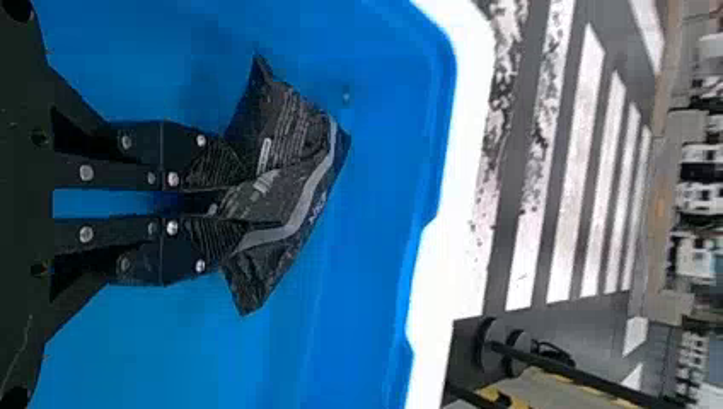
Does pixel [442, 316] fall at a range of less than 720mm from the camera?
yes
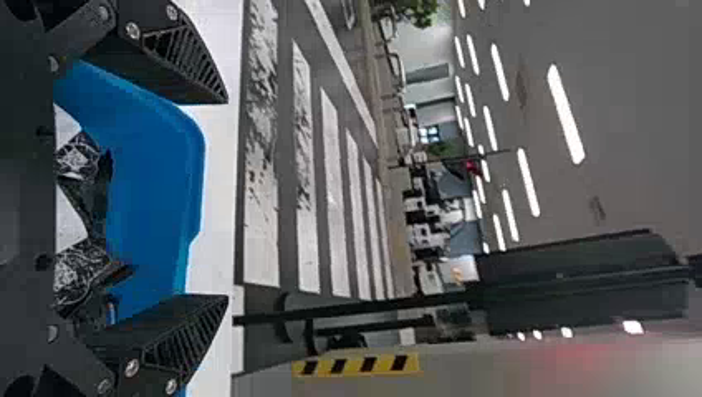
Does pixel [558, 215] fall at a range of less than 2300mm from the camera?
no
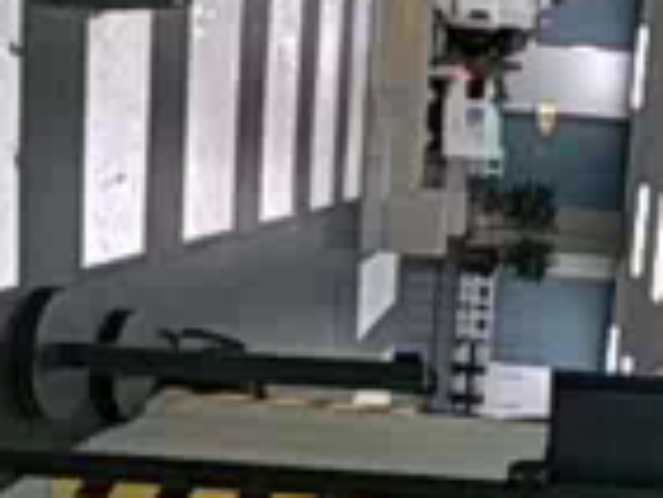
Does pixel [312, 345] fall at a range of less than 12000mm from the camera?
yes
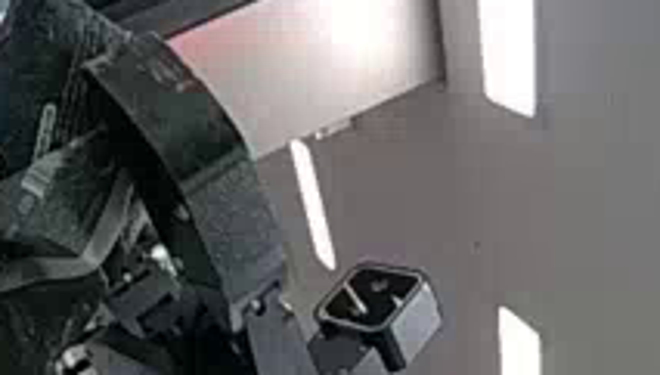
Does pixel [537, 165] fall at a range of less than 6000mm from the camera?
yes
